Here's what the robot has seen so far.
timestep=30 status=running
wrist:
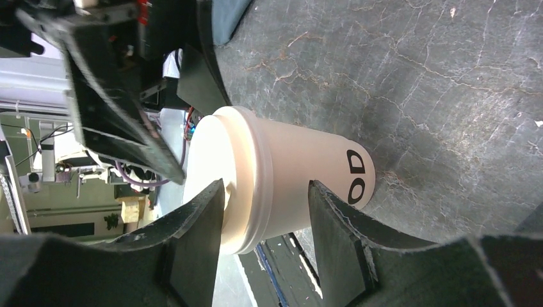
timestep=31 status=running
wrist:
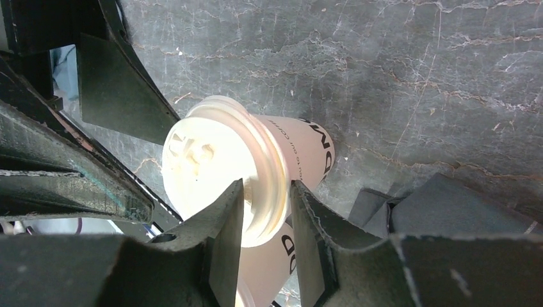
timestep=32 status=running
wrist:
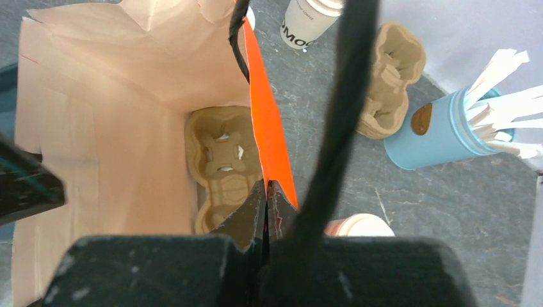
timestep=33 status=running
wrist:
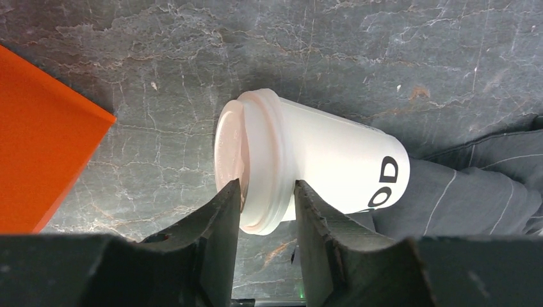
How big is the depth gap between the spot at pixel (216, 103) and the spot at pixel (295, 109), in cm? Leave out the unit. 4.3
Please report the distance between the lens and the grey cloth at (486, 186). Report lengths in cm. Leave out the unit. 24.0
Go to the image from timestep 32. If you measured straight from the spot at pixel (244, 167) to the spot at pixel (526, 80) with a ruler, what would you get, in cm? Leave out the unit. 57.8
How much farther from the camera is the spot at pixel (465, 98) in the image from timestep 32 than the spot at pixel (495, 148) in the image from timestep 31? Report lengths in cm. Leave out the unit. 19.2
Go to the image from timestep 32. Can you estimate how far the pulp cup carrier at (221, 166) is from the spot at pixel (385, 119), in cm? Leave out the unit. 28.5
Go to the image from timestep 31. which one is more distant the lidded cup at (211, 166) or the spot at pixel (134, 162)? spot at pixel (134, 162)
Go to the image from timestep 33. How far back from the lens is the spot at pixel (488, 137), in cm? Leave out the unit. 27.2
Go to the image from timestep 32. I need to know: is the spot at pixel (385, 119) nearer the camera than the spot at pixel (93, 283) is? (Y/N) N
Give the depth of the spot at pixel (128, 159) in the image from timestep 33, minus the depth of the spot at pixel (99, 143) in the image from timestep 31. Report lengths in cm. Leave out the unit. -27.4
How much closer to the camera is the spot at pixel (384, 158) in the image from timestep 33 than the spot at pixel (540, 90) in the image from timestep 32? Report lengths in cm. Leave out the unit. 19.3
